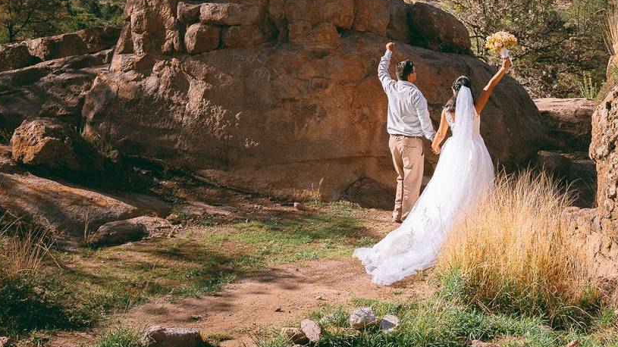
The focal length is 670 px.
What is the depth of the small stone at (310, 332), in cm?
416.8
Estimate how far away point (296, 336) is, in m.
4.160
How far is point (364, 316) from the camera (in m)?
4.258
